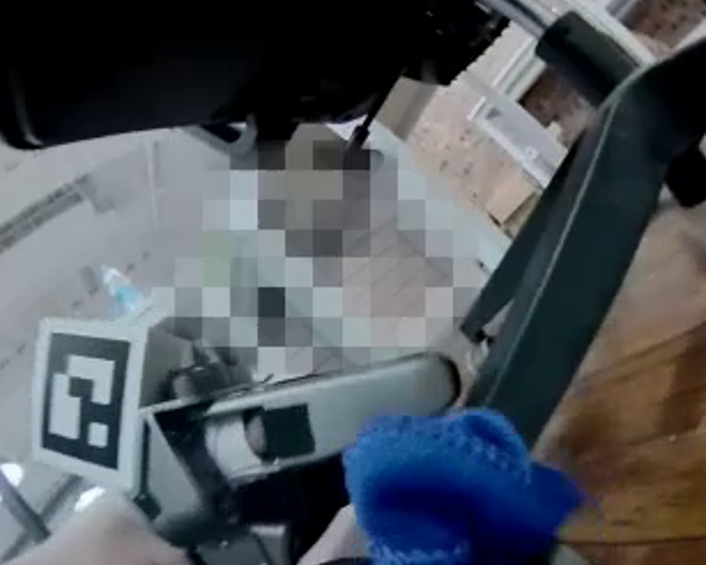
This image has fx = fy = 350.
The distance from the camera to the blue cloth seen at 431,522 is 8 cm.
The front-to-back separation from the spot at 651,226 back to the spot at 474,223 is 22 cm.
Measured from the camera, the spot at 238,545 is 12 cm away.
